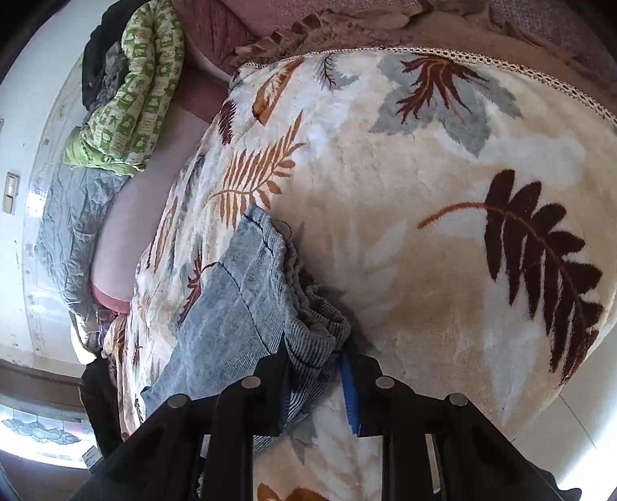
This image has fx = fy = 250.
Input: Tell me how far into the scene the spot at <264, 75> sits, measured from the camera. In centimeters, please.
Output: About 38.2 cm
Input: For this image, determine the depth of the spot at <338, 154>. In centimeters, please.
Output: About 18.6 cm
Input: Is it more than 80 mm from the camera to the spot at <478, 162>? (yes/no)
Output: Yes
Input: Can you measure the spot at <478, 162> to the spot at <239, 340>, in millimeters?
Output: About 211 mm
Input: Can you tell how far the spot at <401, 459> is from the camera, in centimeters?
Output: About 3.9 cm
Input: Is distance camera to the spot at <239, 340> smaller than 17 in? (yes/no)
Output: Yes
